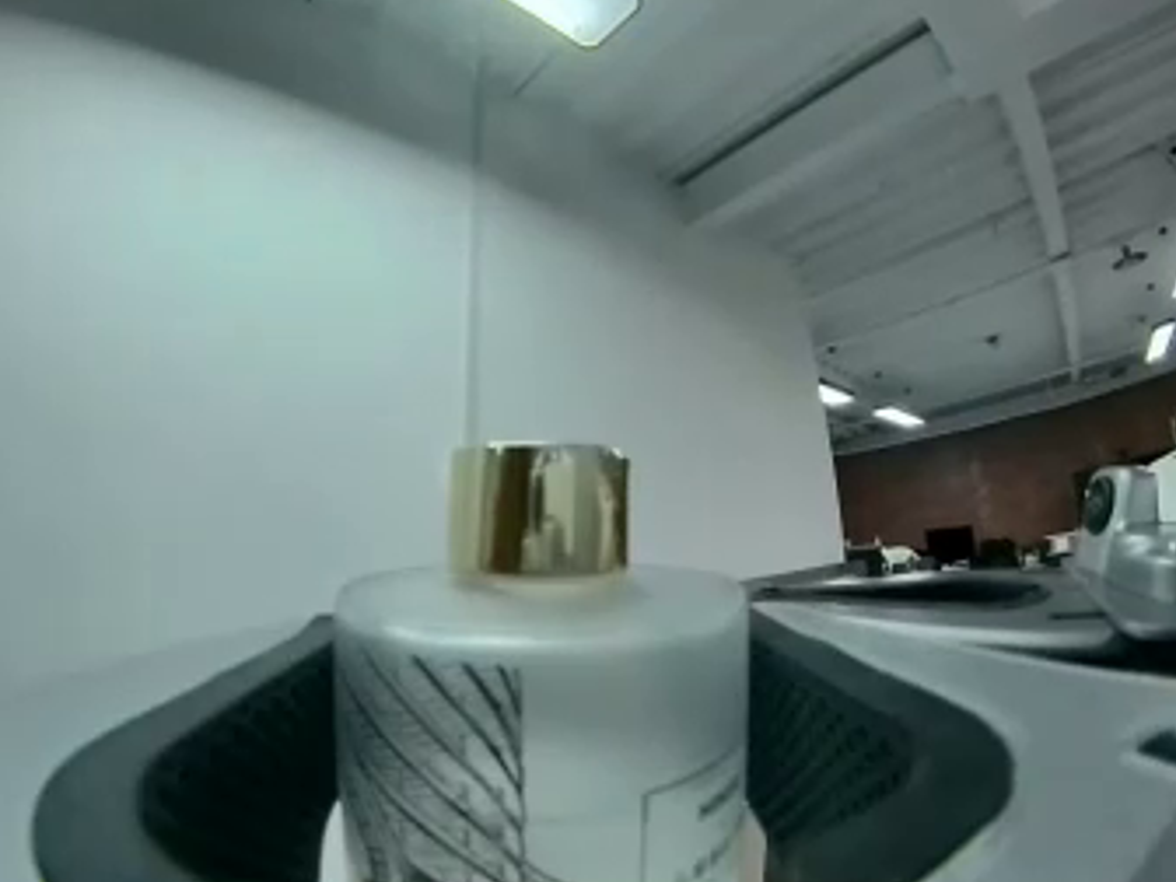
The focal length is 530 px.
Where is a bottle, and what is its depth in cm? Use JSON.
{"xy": [537, 701], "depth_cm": 5.9}
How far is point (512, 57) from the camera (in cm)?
152.0
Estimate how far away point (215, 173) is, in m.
0.969
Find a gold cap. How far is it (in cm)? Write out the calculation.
Position in the image: (530, 509)
Edges: (453, 511), (624, 511)
Apparent size = 624 − 453 = 171 px
True size ≈ 2.7 cm
Distance from the camera = focal length × true size / apparent size = 530 × 2.7 / 171 = 8.4 cm
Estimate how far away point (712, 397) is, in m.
1.881
